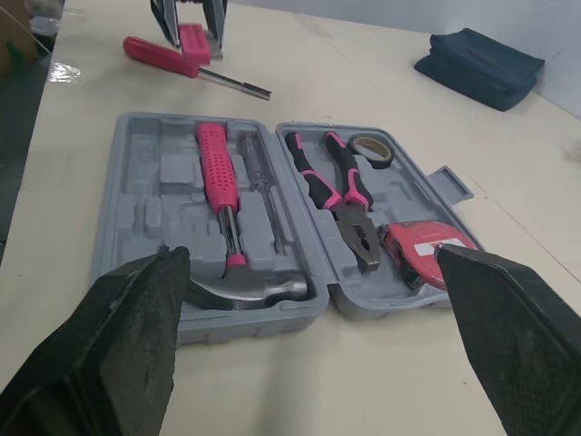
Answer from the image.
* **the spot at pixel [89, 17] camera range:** 464 millimeters
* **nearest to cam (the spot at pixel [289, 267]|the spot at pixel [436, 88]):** the spot at pixel [289, 267]
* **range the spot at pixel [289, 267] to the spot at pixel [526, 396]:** 156 millimeters
